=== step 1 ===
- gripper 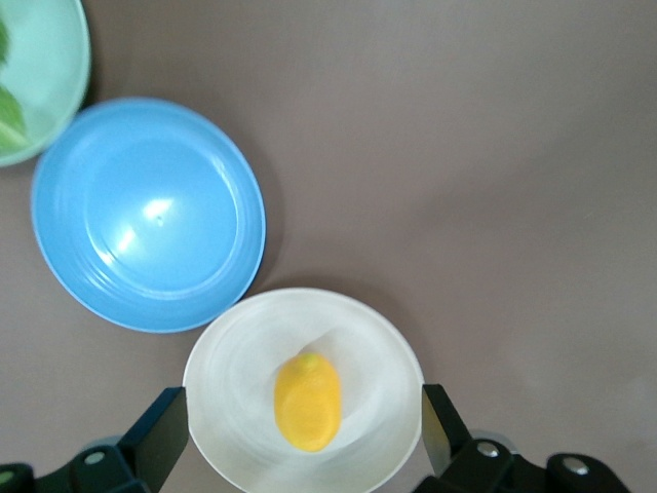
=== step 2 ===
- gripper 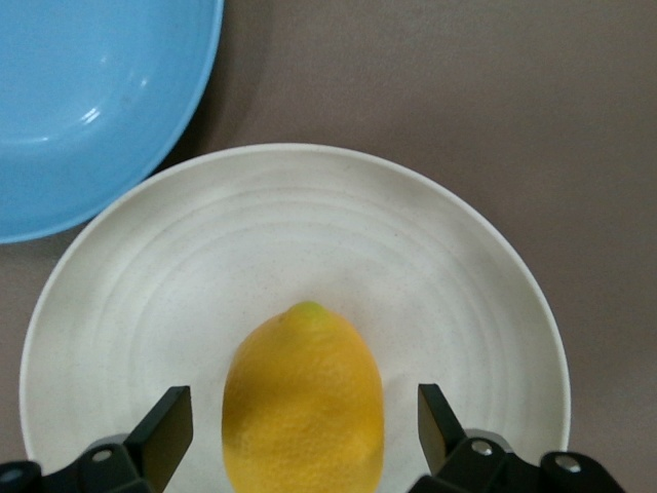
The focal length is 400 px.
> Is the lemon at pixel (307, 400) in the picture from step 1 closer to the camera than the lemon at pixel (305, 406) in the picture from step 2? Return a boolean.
false
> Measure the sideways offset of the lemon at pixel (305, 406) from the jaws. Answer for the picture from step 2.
right: 0.2 centimetres
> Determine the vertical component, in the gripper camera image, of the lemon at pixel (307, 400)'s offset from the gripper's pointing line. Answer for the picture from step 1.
down: 8.4 centimetres
